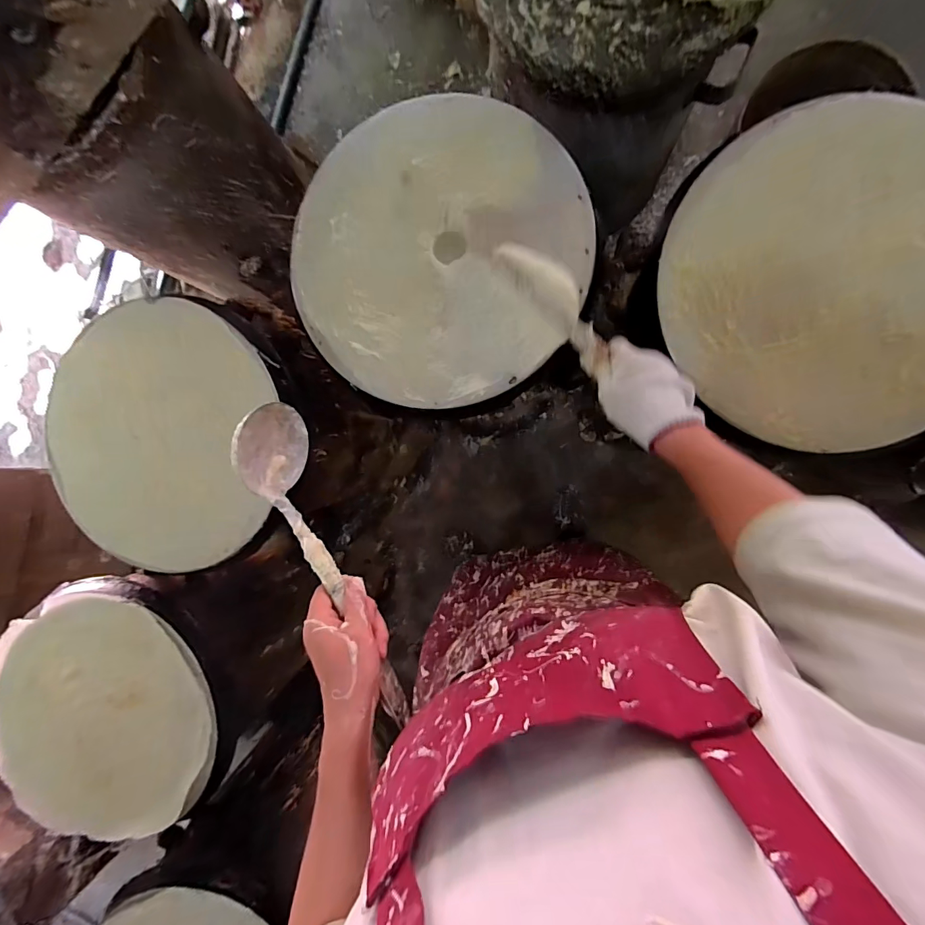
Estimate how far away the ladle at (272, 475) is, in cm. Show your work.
Edges: (278, 401), (399, 727)
Real size ≈ 34.0 cm
Size in pixels = √((399 − 278)² + (727 − 401)²) = 348 px
Focal length ≈ 430 px
Depth = focal length × real size ÷ size in pixels = 430 × 34.0 ÷ 348 = 42.0 cm
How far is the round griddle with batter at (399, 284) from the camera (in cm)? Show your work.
Edges: (446, 92), (446, 409)
Real size ≈ 40.6 cm
Size in pixels = 409 − 92 = 317 px
Depth = focal length × real size ÷ size in pixels = 430 × 40.6 ÷ 317 = 55.1 cm
